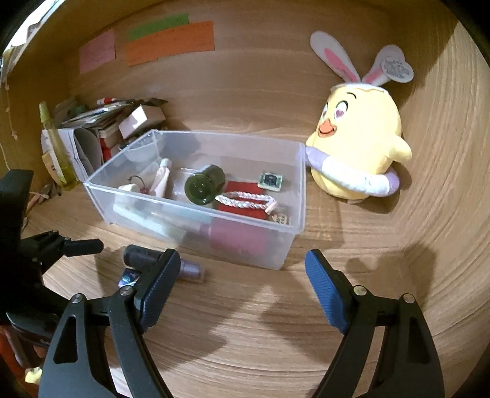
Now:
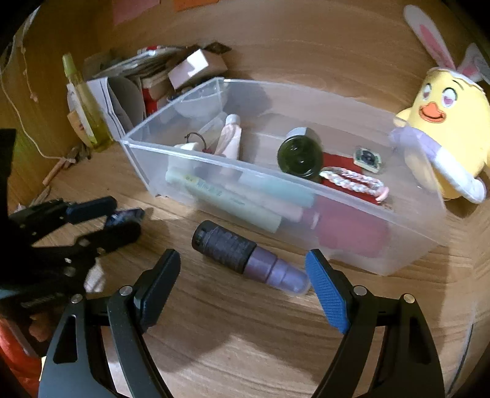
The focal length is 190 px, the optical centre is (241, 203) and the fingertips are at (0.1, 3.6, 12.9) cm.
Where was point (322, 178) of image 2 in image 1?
[217, 201]
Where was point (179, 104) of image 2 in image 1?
[126, 152]
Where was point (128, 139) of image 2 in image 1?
[89, 182]
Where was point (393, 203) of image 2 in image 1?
[288, 212]
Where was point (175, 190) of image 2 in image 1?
[121, 219]
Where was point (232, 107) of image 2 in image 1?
[166, 152]
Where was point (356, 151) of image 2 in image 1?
[260, 176]
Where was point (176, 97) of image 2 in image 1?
[124, 146]
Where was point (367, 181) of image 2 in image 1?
[261, 199]
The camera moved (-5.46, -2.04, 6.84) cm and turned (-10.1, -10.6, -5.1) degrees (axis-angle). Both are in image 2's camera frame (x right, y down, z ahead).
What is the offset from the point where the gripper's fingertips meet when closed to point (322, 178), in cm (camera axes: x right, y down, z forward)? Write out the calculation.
In image 1: (217, 201)
Lens distortion: too large to triangulate
Estimated depth ≈ 15.5 cm
Right of the camera ≈ 7.2 cm
Down from the camera ≈ -2.3 cm
From the fingertips = (right, down, depth) - fingertips = (7.2, -2.3, 15.5) - (0.1, 3.6, 12.9) = (7.1, -5.9, 2.6) cm
Between the fingers? no
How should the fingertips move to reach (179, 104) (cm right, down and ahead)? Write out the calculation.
In image 1: (126, 152)
Lens distortion: too large to triangulate
Estimated depth ≈ 17.7 cm
Right of the camera ≈ -6.7 cm
Down from the camera ≈ -10.8 cm
From the fingertips = (right, down, depth) - fingertips = (-6.7, -10.8, 17.7) - (0.1, 3.6, 12.9) = (-6.8, -14.4, 4.8) cm
Between the fingers? no
